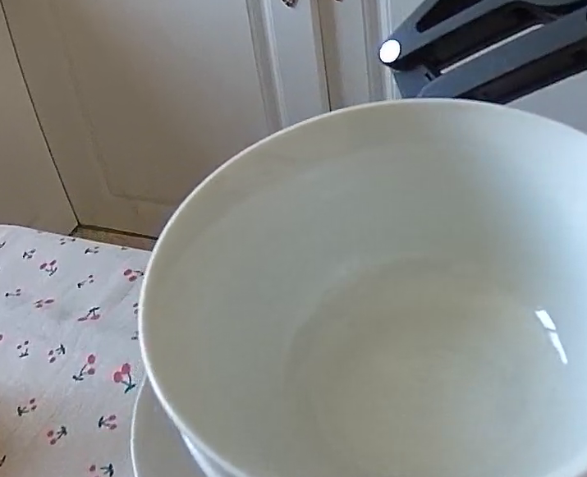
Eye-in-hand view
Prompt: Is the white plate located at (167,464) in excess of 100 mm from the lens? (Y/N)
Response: Y.

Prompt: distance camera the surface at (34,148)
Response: 1146 mm.

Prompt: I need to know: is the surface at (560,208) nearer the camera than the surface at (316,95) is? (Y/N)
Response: Y.

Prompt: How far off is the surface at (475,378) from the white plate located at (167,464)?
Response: 129 mm.

